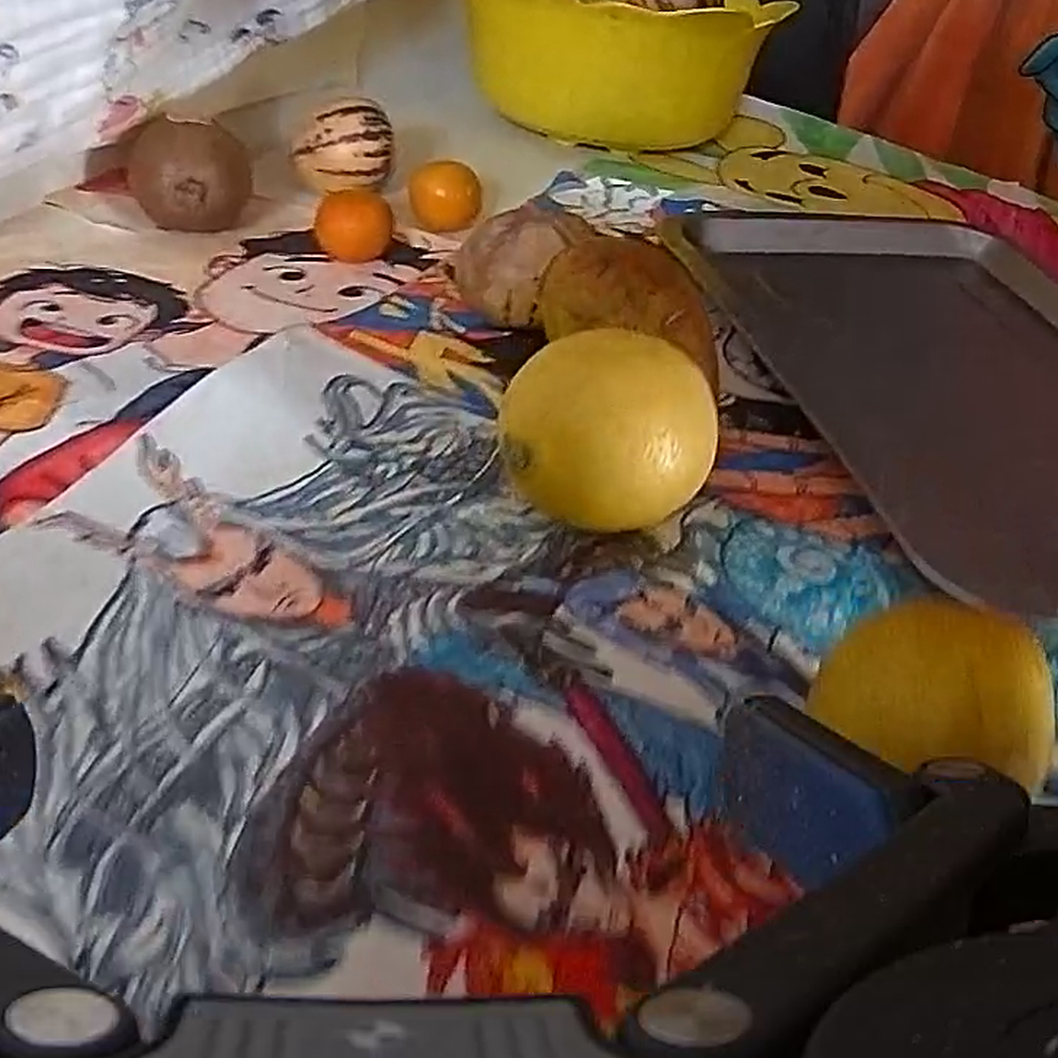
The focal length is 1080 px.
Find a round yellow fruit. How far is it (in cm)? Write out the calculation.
Location: (606, 422)
Endpoints: (608, 329), (608, 532)
Size in pixels = 532 - 329 = 203 px
True size: about 5.3 cm
Depth = focal length * true size / size in pixels = 1080 * 5.3 / 203 = 28.2 cm
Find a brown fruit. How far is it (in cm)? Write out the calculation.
Location: (188, 179)
Endpoints: (126, 168), (252, 183)
Size in pixels = sqrt((252 - 126)^2 + (183 - 168)^2) = 127 px
True size: about 5.4 cm
Depth = focal length * true size / size in pixels = 1080 * 5.4 / 127 = 45.9 cm
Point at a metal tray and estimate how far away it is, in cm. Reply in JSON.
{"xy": [1026, 454], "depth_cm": 34.1}
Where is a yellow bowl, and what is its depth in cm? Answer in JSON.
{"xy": [615, 74], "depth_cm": 56.2}
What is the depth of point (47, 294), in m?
0.40
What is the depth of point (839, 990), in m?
0.06
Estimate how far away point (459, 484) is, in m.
0.30
